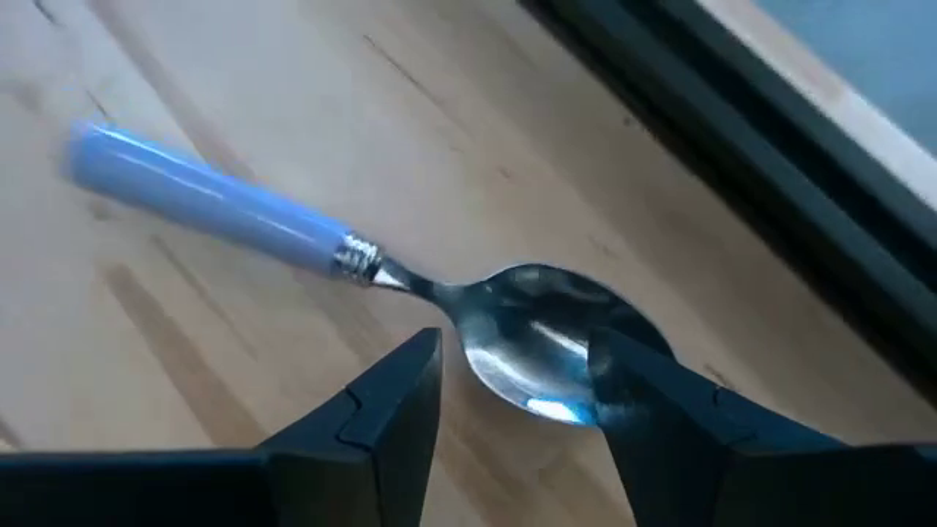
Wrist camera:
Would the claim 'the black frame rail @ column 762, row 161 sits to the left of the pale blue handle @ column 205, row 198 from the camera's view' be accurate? No
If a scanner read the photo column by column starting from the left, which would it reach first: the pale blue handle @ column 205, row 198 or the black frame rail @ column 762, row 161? The pale blue handle
